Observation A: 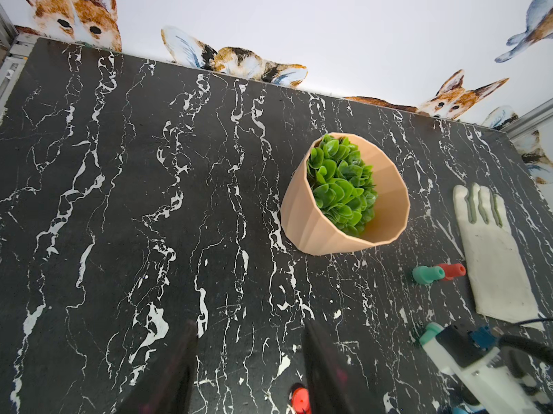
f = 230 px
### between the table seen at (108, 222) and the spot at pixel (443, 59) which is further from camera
The spot at pixel (443, 59).

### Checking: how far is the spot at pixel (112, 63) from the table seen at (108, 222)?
10.4 inches.

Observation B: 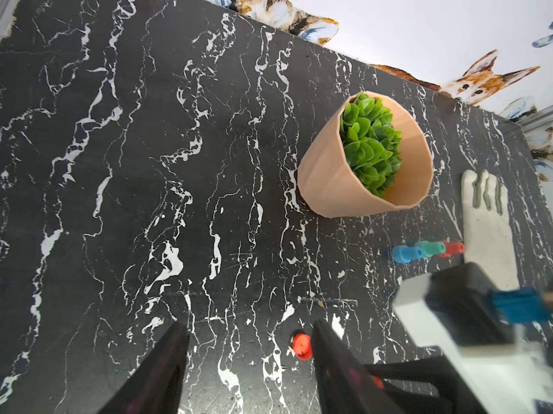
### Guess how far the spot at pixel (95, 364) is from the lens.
8.3 inches.

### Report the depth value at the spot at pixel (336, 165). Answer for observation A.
10.4 inches.

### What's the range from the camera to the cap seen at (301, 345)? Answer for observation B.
11.8 inches.

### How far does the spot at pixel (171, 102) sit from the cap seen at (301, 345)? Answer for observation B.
13.6 inches.

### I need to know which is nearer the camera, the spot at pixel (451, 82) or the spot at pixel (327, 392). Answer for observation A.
The spot at pixel (327, 392).

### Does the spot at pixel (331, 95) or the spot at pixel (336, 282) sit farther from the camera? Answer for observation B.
The spot at pixel (331, 95).

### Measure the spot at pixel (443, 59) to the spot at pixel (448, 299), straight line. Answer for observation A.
17.2 inches.

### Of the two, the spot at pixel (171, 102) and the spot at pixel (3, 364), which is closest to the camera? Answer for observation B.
The spot at pixel (3, 364).

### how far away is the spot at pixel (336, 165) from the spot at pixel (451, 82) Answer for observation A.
19.3 inches.

